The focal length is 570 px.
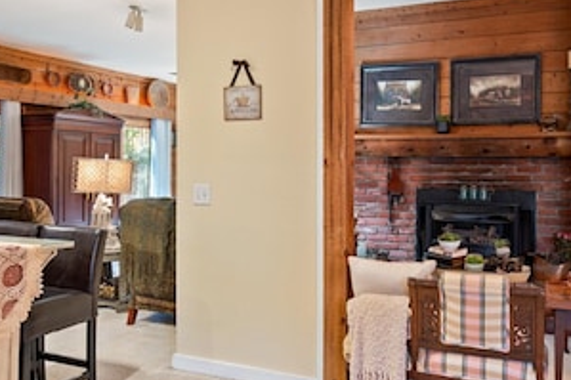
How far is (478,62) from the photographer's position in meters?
4.95

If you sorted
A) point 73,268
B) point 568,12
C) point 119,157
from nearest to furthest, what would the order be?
point 73,268
point 568,12
point 119,157

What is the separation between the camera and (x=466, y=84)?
16.4 feet

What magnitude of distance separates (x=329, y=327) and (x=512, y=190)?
8.68ft

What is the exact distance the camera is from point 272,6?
3222 mm

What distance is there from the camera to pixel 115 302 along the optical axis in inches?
202

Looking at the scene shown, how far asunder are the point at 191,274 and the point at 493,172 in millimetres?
2943

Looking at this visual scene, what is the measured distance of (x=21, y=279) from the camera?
7.82 ft

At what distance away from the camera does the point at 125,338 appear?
4.18 meters

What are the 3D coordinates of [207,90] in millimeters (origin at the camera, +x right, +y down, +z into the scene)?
(-475, -607, 3437)

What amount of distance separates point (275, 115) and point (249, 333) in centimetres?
128

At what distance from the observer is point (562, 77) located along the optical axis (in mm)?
4709

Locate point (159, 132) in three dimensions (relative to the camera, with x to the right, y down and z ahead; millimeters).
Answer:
(-2002, -920, 9025)

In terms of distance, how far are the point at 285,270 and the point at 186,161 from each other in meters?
0.92

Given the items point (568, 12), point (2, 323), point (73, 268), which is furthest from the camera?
point (568, 12)

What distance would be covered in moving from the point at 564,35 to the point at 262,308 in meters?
3.49

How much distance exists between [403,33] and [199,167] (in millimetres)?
2790

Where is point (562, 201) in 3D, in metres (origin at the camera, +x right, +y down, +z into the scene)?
(2.37, 0.09, 4.80)

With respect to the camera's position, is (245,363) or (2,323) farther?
(245,363)

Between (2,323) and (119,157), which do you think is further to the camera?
(119,157)

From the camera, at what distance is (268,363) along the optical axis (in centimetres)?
329

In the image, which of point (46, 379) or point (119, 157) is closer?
point (46, 379)

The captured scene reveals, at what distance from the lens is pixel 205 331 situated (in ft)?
11.4
